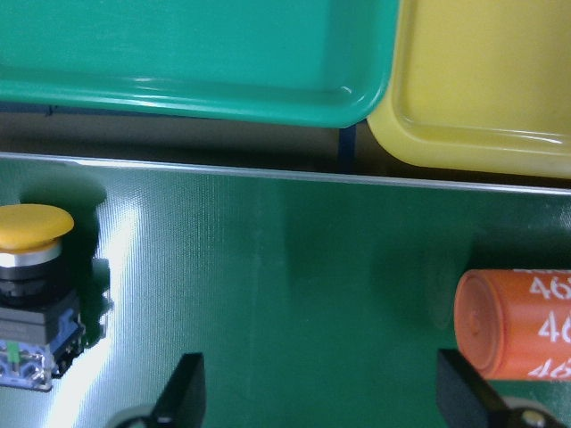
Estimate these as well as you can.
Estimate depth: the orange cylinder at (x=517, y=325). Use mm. About 166 millimetres
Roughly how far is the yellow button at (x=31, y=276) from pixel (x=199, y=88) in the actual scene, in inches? About 5.2 inches
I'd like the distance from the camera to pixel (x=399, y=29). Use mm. About 217 millimetres
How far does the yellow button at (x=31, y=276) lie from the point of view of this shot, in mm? About 176 millimetres
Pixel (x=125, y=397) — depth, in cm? About 20.9 centimetres
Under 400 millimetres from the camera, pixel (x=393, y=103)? Yes
